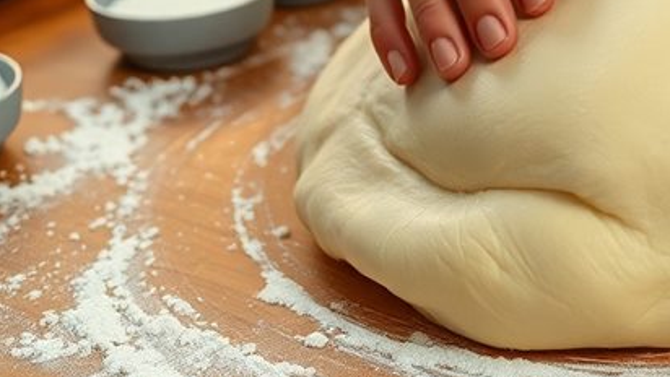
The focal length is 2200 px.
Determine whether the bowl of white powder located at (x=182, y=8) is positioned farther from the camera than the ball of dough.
Yes.
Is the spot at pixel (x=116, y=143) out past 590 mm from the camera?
Yes.
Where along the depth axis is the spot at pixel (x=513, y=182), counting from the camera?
Approx. 1013 mm.
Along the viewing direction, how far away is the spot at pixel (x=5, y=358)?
Approx. 990 mm.
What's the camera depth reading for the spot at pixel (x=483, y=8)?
Approx. 1020 mm.
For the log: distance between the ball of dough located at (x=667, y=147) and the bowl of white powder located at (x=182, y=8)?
Approx. 358 mm.
